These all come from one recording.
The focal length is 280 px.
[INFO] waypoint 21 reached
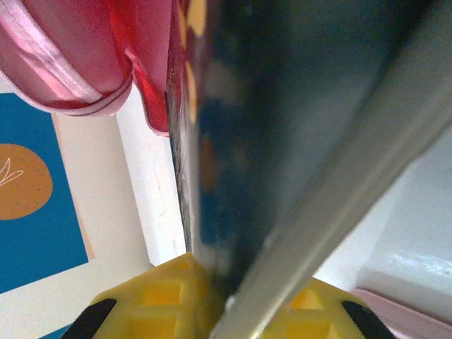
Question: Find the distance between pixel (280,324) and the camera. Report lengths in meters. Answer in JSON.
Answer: {"estimate_m": 0.06}

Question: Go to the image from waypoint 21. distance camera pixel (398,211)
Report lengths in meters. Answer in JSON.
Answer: {"estimate_m": 0.15}

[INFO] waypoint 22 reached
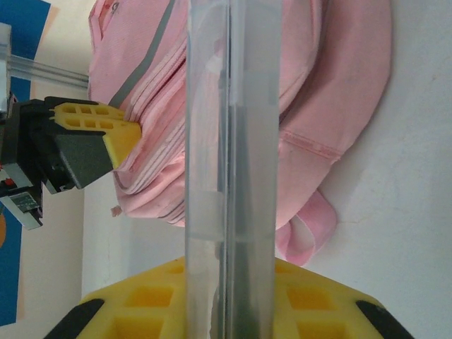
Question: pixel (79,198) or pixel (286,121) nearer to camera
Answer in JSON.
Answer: {"estimate": "pixel (286,121)"}

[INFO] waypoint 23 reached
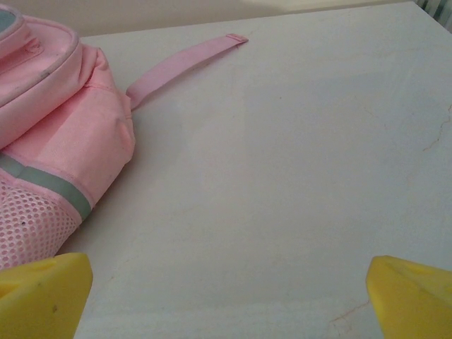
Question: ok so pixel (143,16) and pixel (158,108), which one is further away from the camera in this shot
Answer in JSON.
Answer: {"estimate": "pixel (143,16)"}

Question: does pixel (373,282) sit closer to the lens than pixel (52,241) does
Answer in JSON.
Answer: {"estimate": true}

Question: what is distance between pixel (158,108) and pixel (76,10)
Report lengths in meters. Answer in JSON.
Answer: {"estimate_m": 0.24}

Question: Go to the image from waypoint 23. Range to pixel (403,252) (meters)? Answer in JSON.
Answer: {"estimate_m": 0.16}

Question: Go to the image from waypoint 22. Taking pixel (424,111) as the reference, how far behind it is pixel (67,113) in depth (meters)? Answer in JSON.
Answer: {"estimate_m": 0.04}

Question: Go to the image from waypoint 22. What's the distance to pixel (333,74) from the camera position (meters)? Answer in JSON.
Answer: {"estimate_m": 0.17}

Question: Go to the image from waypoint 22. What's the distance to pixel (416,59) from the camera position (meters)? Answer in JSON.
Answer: {"estimate_m": 0.17}

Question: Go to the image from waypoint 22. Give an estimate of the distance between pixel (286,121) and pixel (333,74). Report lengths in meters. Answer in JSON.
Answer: {"estimate_m": 0.04}

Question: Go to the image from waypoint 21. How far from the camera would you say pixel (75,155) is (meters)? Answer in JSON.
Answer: {"estimate_m": 0.65}

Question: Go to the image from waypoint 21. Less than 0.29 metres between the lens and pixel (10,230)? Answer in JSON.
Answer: {"estimate": false}

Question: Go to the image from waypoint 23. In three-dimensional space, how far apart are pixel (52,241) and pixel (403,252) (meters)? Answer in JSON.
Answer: {"estimate_m": 0.20}

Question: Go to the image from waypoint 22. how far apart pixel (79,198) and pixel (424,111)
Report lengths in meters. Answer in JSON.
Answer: {"estimate_m": 0.83}

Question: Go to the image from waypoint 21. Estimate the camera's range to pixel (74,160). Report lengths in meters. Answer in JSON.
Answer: {"estimate_m": 0.65}

